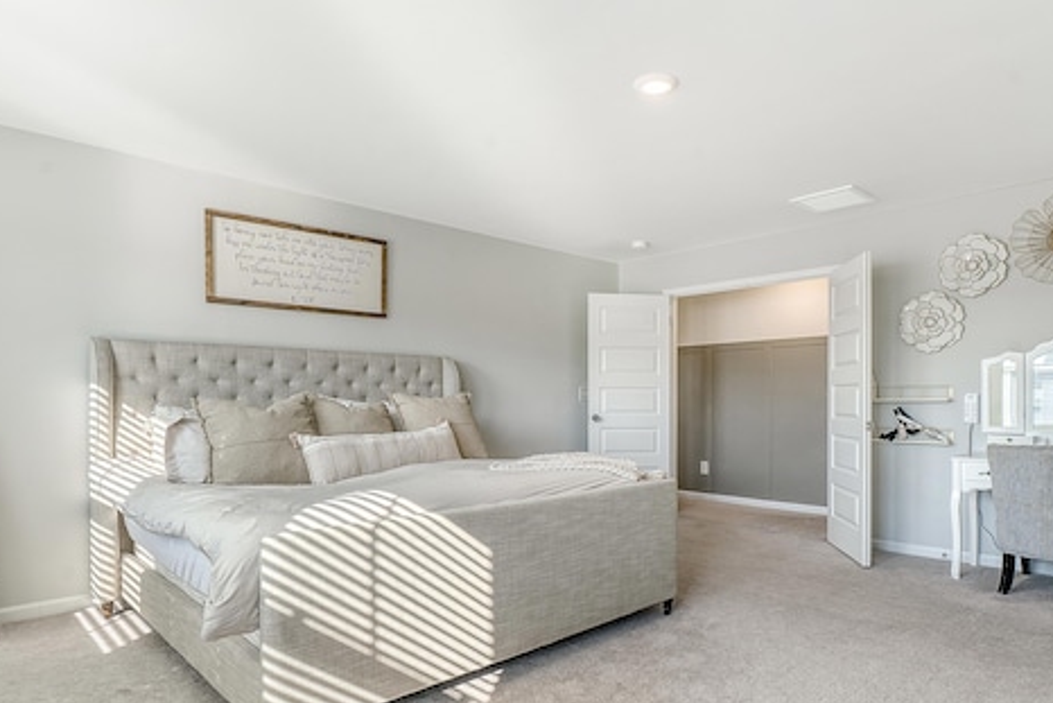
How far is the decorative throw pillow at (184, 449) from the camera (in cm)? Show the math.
Endpoints: (173, 405), (192, 484)
True size ≈ 37.6 cm
Size in pixels = √((192 - 173)² + (484 - 405)²) = 81 px
Focal length ≈ 640 px
Distance = focal length × true size / size in pixels = 640 × 37.6 / 81 = 297.1 cm
